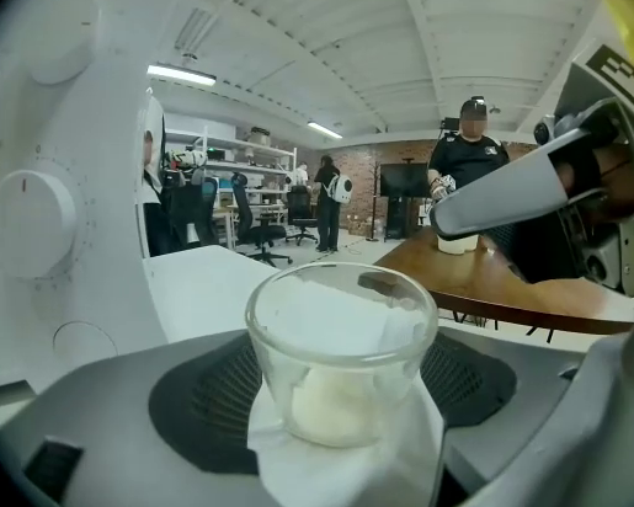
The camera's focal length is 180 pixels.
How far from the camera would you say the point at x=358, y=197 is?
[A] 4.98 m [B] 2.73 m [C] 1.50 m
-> [A]
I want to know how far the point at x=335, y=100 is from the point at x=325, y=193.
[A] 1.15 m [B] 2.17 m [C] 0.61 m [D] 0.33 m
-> [B]
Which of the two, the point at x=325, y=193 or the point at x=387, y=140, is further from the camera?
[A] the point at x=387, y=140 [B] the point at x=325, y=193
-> [A]
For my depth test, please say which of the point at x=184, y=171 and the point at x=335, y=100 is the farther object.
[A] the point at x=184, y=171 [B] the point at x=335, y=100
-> [B]
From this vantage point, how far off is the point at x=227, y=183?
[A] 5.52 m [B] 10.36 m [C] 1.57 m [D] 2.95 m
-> [D]
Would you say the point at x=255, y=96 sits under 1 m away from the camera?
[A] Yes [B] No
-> [B]
